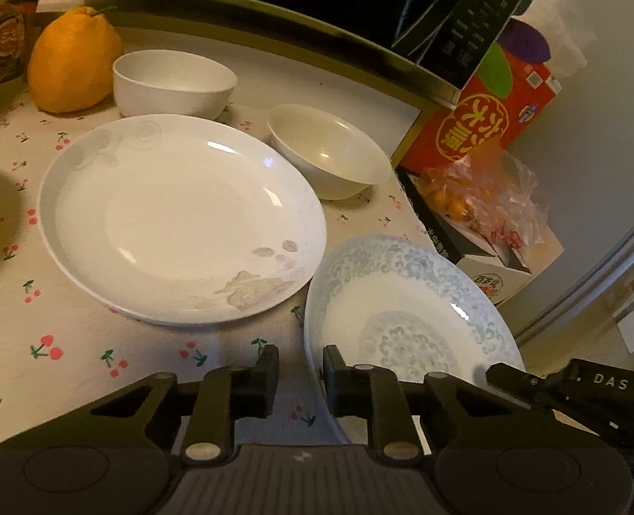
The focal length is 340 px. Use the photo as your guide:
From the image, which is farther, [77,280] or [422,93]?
[422,93]

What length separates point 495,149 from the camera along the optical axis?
53.7 centimetres

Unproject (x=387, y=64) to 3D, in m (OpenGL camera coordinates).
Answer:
(0.089, 0.237, -0.358)

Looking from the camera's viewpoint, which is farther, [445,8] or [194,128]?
[445,8]

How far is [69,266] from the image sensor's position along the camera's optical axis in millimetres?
127

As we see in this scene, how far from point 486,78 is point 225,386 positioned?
1.646ft

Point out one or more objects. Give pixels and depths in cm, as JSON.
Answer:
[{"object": "red box", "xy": [485, 117], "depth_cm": 54.1}, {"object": "cream bowl", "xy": [327, 148], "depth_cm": 30.6}, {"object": "white bowl", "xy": [173, 81], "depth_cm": 26.9}, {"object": "cherry-print cloth", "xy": [55, 329], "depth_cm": 11.9}, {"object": "larger white plate", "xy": [181, 212], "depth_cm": 20.2}, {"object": "blue-patterned plate", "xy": [408, 311], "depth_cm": 23.0}]

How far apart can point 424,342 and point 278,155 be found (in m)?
0.167

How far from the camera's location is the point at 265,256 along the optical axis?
0.664ft

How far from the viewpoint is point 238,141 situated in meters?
0.235

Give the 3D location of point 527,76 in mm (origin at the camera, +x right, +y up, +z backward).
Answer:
(385, 332, -456)

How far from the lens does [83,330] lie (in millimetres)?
127

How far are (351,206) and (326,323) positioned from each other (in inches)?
5.27

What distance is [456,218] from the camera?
0.544 meters

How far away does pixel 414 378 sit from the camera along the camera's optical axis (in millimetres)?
190

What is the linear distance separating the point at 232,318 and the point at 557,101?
2.427 feet

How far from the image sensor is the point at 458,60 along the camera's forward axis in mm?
310

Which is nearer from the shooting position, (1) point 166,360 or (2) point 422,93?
(1) point 166,360
